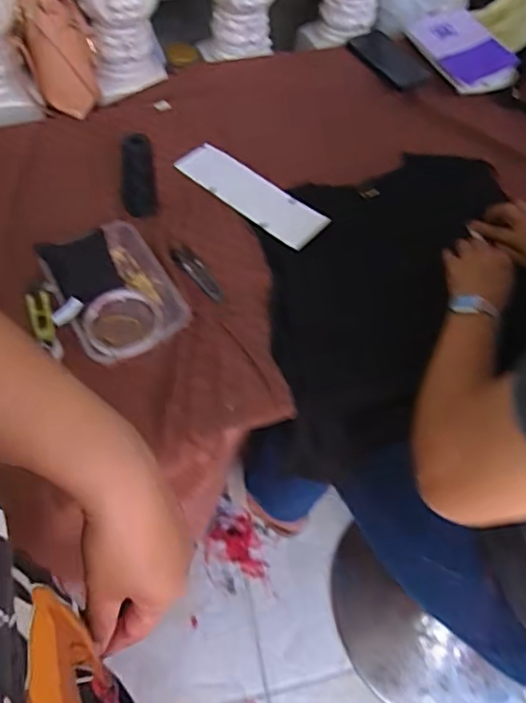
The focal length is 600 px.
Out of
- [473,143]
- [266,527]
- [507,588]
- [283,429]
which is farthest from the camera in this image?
[266,527]

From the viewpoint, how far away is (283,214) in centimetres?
78.4

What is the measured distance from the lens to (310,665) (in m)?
1.140

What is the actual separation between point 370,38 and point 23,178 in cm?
63.3

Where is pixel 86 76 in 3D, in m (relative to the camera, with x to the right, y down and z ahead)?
(-0.258, -0.404, 0.832)

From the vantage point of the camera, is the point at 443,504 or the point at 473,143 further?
the point at 473,143

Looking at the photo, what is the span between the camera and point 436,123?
0.907 m

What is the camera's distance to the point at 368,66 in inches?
36.60

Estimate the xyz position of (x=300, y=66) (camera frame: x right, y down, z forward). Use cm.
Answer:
(6.3, -47.3, 94.1)

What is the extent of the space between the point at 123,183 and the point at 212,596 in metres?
0.776

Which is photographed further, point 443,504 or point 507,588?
point 507,588

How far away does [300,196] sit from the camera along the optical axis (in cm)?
81.3

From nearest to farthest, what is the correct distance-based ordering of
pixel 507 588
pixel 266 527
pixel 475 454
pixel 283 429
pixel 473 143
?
pixel 475 454, pixel 507 588, pixel 283 429, pixel 473 143, pixel 266 527

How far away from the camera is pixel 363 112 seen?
0.916m

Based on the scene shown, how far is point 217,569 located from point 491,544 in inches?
26.33

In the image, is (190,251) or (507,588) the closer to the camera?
(507,588)

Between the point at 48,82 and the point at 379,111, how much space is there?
50.8 cm

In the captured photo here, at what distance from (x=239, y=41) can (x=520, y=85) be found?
0.469 m

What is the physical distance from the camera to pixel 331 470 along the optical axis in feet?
2.486

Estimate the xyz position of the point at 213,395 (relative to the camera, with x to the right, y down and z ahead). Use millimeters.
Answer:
(-53, 42, 660)

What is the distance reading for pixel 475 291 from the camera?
67.6 cm

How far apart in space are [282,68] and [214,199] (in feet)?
0.992

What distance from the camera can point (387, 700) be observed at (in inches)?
44.14
